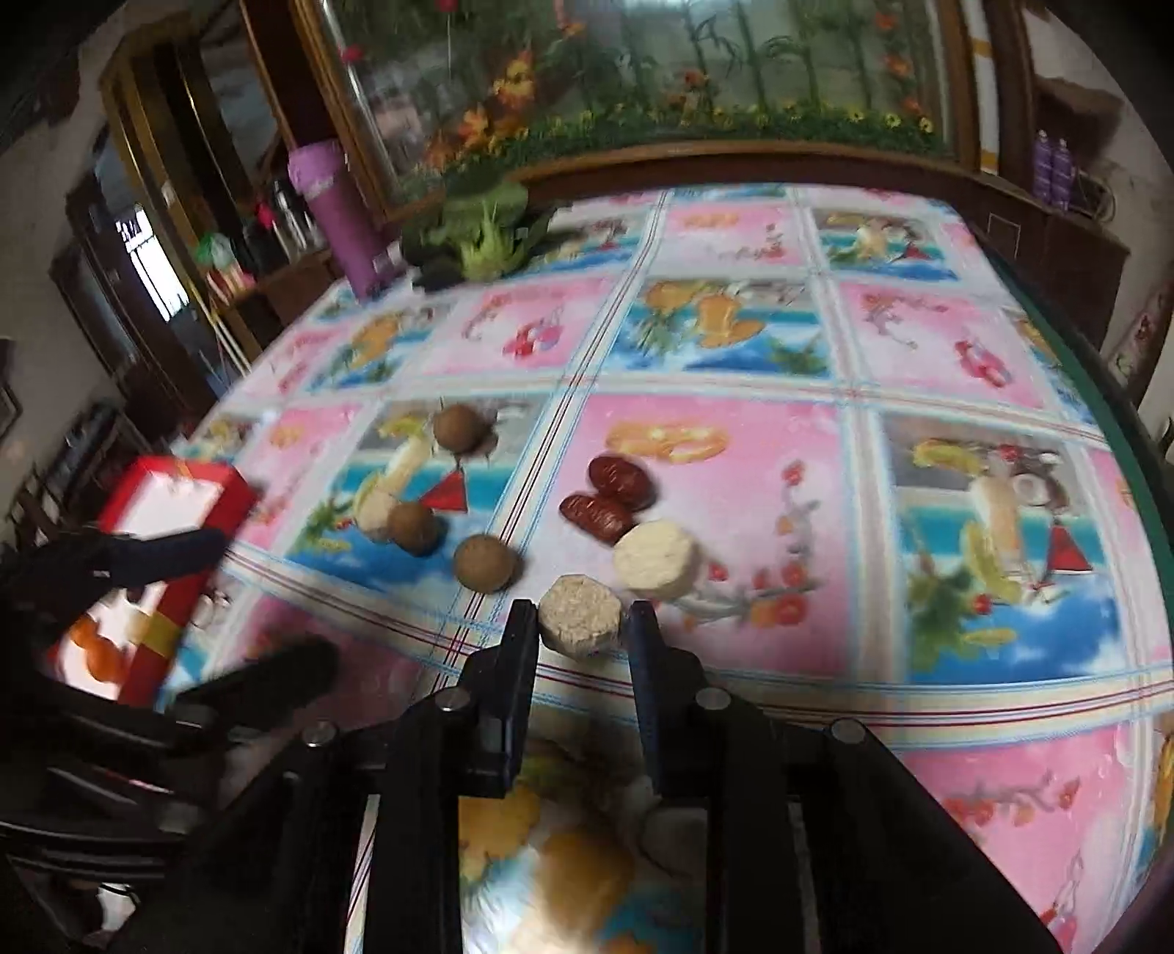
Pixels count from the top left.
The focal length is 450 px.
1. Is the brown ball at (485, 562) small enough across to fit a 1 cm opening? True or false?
False.
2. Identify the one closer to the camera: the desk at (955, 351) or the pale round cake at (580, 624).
It's the pale round cake.
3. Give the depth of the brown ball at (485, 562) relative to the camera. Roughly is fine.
15 cm or so.
